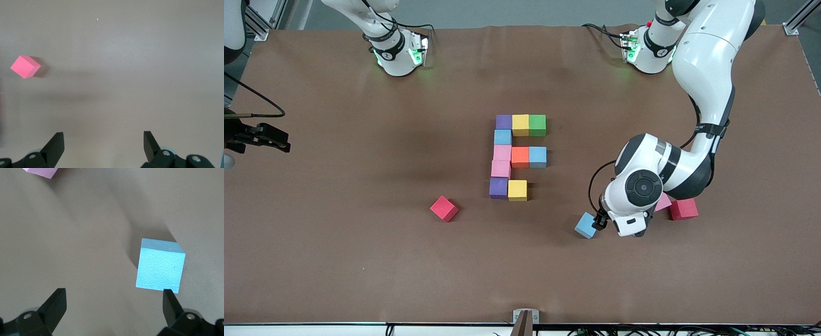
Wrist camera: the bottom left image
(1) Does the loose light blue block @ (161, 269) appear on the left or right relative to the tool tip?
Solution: right
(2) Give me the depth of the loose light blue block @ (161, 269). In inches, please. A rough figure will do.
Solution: 9 in
